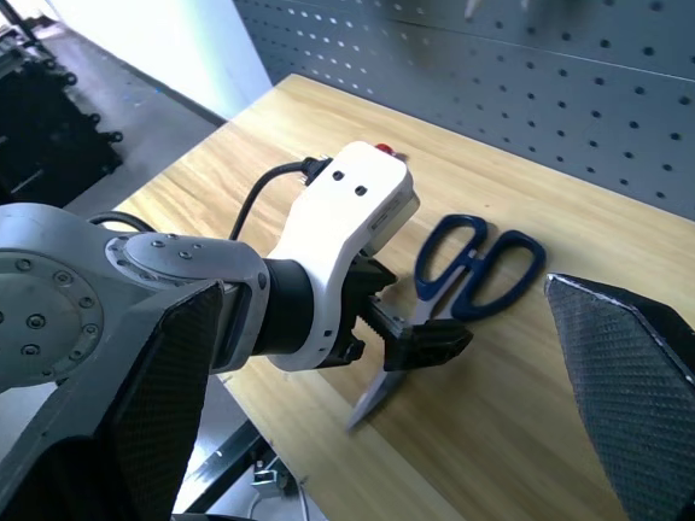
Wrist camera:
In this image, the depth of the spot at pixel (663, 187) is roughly 308 millimeters.
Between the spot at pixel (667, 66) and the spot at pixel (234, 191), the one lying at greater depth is the spot at pixel (234, 191).
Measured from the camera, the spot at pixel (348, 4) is 423 millimeters away.
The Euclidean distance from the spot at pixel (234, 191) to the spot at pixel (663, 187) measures 365 millimeters.
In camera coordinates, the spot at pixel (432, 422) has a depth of 276 millimeters.
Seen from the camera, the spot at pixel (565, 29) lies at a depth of 283 millimeters.
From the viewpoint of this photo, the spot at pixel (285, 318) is 225 millimeters away.
